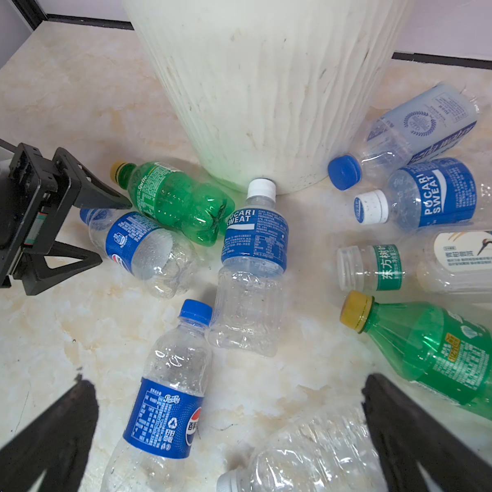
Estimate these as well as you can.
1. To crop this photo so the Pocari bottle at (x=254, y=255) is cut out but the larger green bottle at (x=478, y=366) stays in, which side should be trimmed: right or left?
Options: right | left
left
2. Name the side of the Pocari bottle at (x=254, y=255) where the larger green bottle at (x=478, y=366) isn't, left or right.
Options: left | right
left
